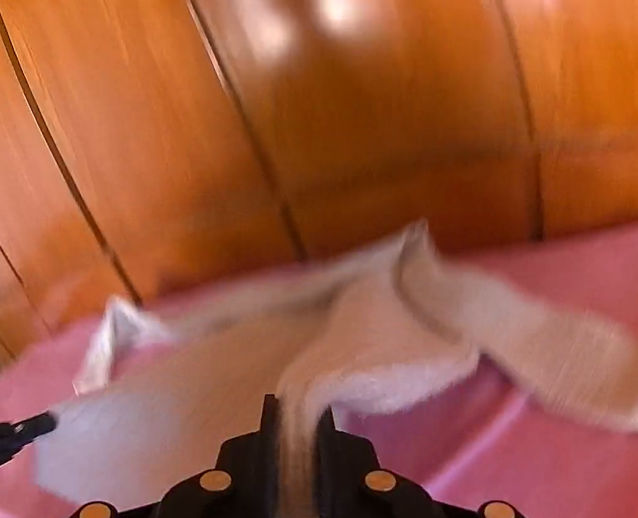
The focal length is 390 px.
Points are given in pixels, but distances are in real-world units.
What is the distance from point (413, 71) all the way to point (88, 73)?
0.508 metres

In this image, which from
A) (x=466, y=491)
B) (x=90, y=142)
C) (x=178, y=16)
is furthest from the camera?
(x=90, y=142)

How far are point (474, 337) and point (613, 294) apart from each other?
18.9cm

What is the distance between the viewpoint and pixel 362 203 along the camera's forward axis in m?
0.574

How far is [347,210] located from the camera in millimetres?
584

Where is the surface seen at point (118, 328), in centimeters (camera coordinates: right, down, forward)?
(-34.0, 11.1, 59.4)

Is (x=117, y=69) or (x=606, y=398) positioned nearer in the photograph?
(x=606, y=398)

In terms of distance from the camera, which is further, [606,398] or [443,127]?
[443,127]

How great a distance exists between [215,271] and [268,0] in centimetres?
46.7

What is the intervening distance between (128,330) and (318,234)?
35.5 cm

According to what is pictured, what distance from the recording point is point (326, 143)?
54.1 centimetres

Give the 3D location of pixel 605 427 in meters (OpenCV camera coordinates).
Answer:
(0.238, 0.125, 0.232)

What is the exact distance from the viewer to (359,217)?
587 mm

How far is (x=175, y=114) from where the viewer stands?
0.551 metres

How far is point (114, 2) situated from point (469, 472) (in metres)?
0.749

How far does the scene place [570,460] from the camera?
227 mm

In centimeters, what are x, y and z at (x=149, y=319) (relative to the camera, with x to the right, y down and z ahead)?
(-27.4, 9.4, 58.5)

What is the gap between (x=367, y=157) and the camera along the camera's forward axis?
0.539m

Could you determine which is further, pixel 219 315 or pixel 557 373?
pixel 219 315

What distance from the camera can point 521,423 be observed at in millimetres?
277

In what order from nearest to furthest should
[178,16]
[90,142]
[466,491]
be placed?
[466,491], [178,16], [90,142]

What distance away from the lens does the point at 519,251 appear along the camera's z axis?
19.07 inches

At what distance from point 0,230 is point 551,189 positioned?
1132 mm
